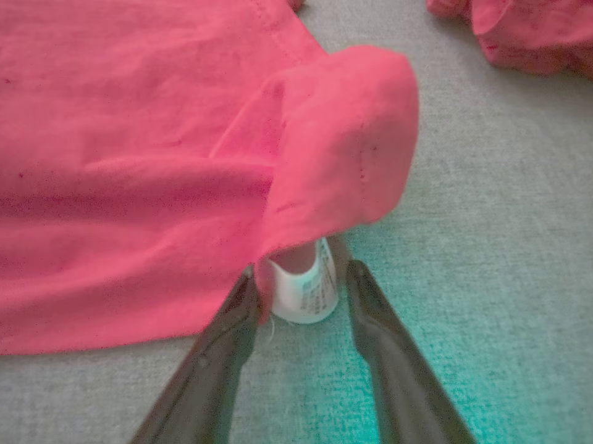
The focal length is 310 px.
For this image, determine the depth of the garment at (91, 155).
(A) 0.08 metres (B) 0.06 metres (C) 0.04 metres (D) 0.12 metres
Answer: (D)
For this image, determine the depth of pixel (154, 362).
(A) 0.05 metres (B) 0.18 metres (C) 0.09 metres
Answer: (C)
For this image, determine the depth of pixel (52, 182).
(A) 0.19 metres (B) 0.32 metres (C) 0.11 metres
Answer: (C)
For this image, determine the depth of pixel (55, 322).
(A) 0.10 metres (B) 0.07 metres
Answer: (A)
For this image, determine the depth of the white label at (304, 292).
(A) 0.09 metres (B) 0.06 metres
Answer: (A)
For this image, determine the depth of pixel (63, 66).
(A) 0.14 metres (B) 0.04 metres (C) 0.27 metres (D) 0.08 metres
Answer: (A)
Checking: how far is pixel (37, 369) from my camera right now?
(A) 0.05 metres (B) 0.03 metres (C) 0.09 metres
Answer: (C)
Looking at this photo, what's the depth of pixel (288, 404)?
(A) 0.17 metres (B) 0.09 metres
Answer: (B)
